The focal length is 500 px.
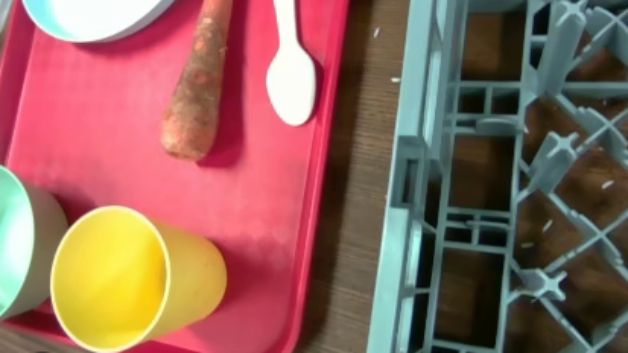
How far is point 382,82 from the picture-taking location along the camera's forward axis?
0.312 m

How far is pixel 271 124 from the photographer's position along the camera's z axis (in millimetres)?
330

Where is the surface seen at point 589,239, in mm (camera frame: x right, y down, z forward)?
(140, 32, 253)

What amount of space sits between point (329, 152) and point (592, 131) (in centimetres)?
14.4

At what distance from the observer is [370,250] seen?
0.294 m

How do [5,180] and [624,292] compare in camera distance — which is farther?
[5,180]

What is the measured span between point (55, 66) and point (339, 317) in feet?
1.024

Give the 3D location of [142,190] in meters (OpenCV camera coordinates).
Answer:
(-0.125, 0.011, 0.354)

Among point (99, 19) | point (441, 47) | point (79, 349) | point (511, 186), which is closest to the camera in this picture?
point (441, 47)

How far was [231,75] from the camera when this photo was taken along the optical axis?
34.7cm

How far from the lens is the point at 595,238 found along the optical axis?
0.754ft

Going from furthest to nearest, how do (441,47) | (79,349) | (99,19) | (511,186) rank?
(99,19) > (79,349) > (511,186) > (441,47)

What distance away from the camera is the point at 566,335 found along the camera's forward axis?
0.250m

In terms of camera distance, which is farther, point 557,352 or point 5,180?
point 5,180

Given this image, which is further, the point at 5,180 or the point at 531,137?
the point at 5,180

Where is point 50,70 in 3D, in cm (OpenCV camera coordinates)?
(-22.0, -8.8, 40.7)

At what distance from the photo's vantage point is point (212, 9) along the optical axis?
337mm

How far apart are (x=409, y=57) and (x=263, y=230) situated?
0.517 feet

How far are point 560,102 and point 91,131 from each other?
1.064ft

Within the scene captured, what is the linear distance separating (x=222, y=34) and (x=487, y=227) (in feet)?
0.691

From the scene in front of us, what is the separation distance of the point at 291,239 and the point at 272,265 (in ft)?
0.067

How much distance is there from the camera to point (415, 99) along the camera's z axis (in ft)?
0.658

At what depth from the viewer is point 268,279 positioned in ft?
1.017
